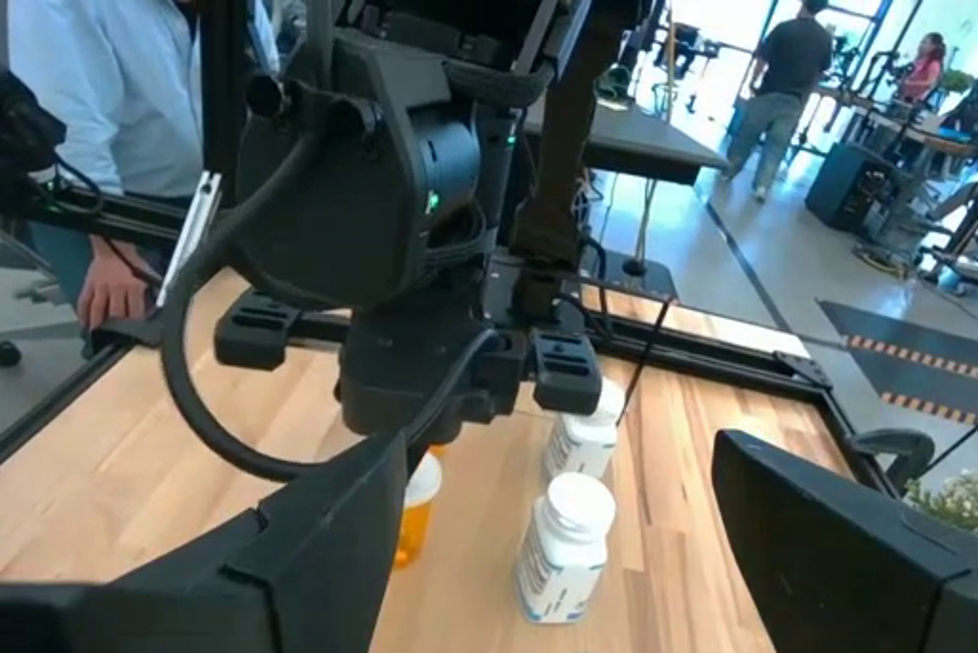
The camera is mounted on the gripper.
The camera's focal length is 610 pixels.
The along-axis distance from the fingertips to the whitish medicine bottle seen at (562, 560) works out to 18.2 cm.
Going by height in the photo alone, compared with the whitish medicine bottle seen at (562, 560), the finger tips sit higher.
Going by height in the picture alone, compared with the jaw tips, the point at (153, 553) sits lower.
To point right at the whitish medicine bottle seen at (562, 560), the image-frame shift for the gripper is down.
